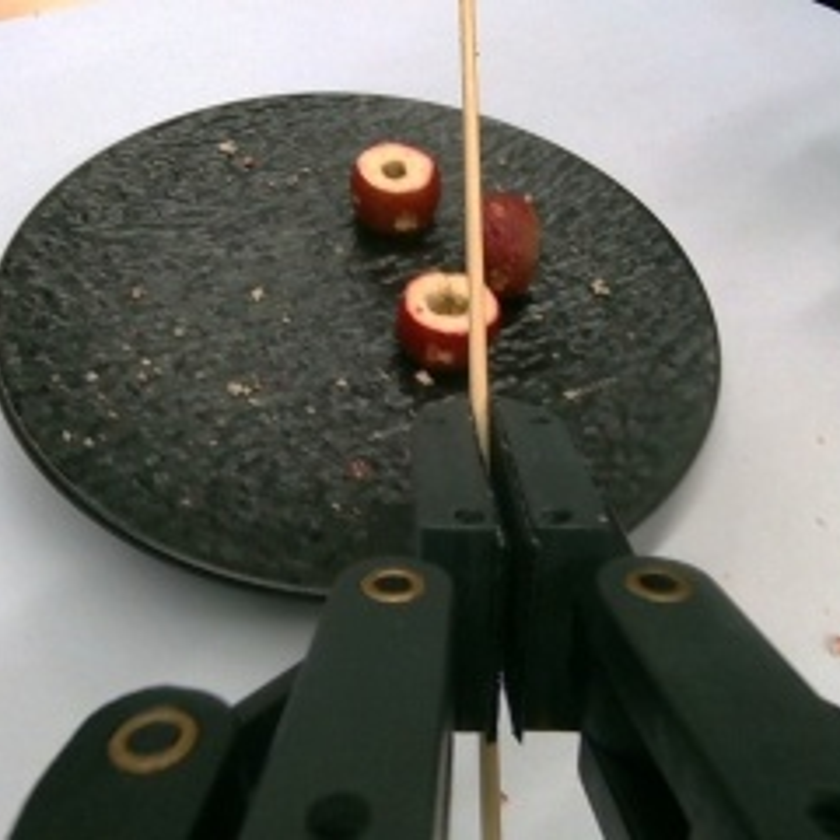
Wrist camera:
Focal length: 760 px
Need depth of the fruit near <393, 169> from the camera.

Depth: 10.0 inches.

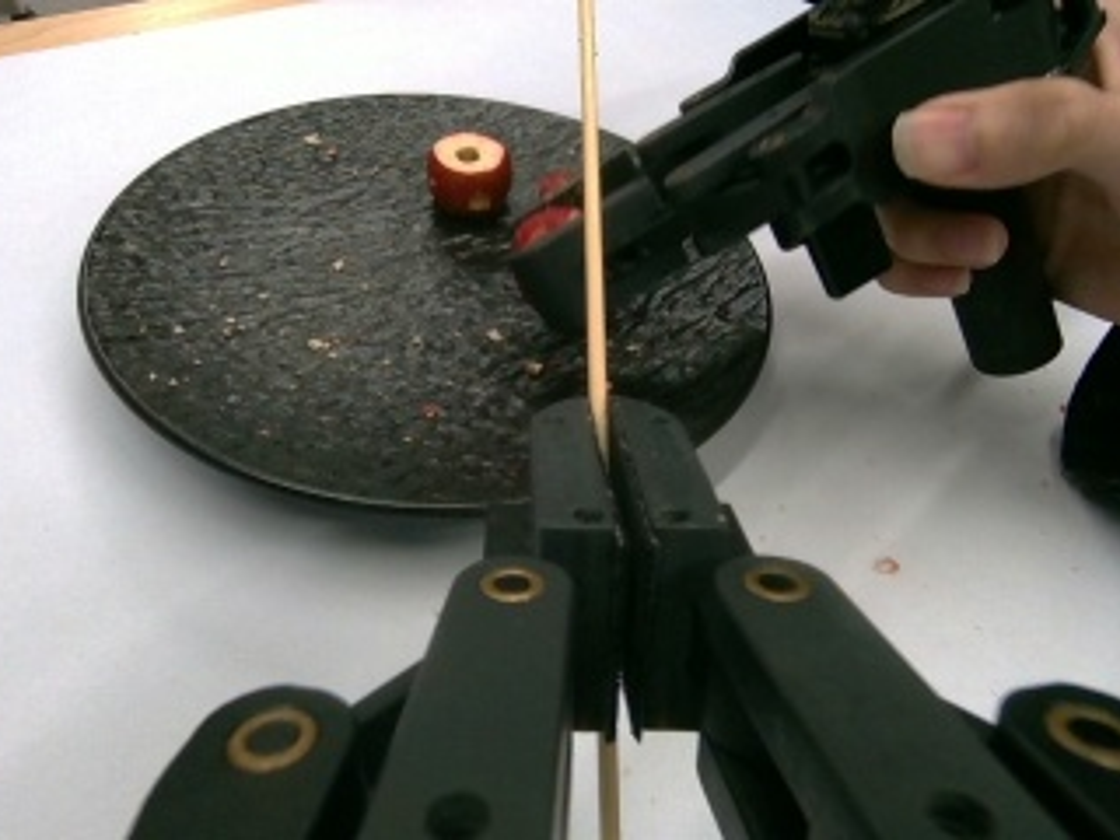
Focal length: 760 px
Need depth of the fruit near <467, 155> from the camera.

Depth: 10.7 inches.

